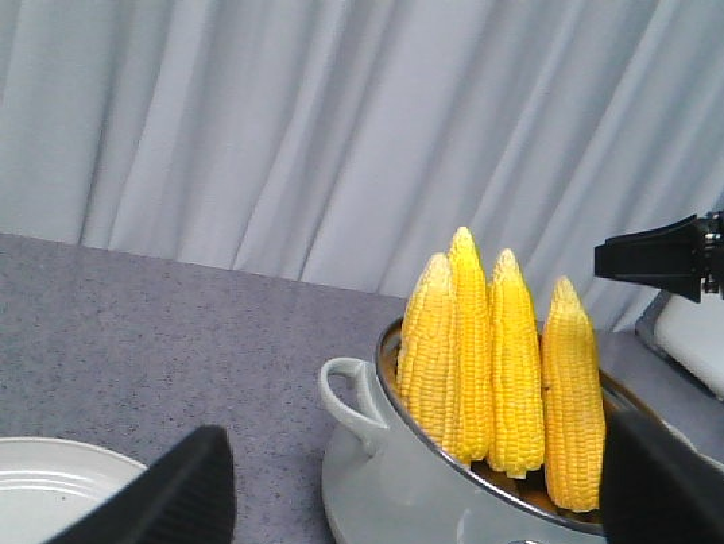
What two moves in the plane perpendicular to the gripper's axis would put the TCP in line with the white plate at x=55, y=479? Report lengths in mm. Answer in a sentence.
Aligning the claw with the white plate at x=55, y=479 in the tool frame takes 220 millimeters left and 187 millimeters down.
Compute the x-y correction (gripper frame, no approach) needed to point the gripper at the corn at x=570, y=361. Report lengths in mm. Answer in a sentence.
To line the gripper up with the corn at x=570, y=361 in its own frame, it should move 125 millimeters right and 163 millimeters down.
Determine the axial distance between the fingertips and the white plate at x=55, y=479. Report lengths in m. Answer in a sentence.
The remaining forward travel before the fingers are even with the white plate at x=55, y=479 is 0.249 meters.
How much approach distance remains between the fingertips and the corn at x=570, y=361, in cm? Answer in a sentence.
Depth-wise, along the approach, the corn at x=570, y=361 lies in front of the fingers by 35.6 centimeters.
